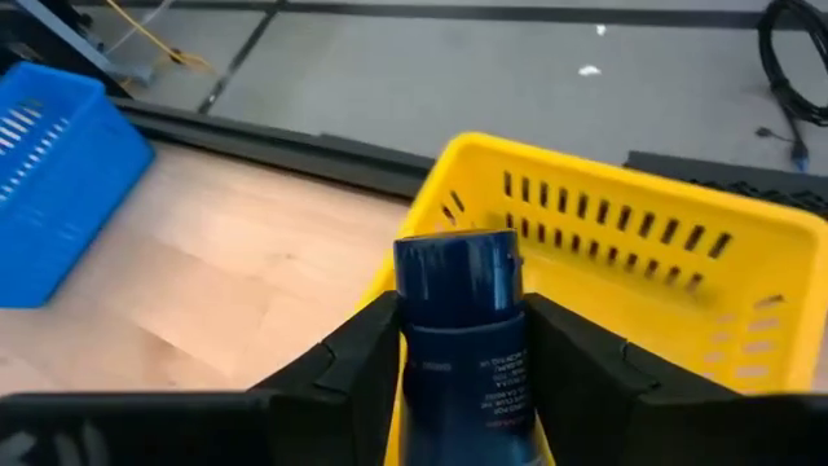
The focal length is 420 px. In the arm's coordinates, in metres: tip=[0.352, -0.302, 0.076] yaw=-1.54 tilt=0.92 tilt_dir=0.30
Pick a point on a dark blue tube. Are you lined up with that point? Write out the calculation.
Dark blue tube: pixel (456, 280)
Going straight down, the gripper lands at: (457, 309)
Offset right in the picture ≈ 0.006 m
Offset up in the picture ≈ -0.003 m
Picture right, in the arm's axes = (cos(yaw), sin(yaw)) = (cos(-1.54), sin(-1.54)) = (0.031, -1.000)
Picture up, in the arm's axes = (-sin(yaw), cos(yaw)) = (1.000, 0.031)
Move = offset right × picture right + offset up × picture up = 0.006 × (0.031, -1.000) + (-0.003) × (1.000, 0.031) = (-0.003, -0.006) m
Goal = tip + move = (0.352, -0.302) + (-0.003, -0.006) = (0.349, -0.308) m
Distance to move = √((-0.003)² + (-0.006)²) = 0.007 m
Lined up (within 0.02 m)? 0.007 < 0.02, so yes
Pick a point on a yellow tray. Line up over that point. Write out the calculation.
Yellow tray: pixel (608, 246)
Going straight down, the gripper lands at: (457, 309)
Offset right in the picture ≈ 0.046 m
Offset up in the picture ≈ 0.036 m
Picture right, in the arm's axes = (cos(yaw), sin(yaw)) = (cos(-1.54), sin(-1.54)) = (0.031, -1.000)
Picture up, in the arm's axes = (-sin(yaw), cos(yaw)) = (1.000, 0.031)
Move = offset right × picture right + offset up × picture up = 0.046 × (0.031, -1.000) + 0.036 × (1.000, 0.031) = (0.037, -0.045) m
Goal = tip + move = (0.352, -0.302) + (0.037, -0.045) = (0.389, -0.347) m
Distance to move = √(0.037² + (-0.045)²) = 0.058 m
Lined up to begin with (within 0.02 m)? 0.058 ≥ 0.02, so no
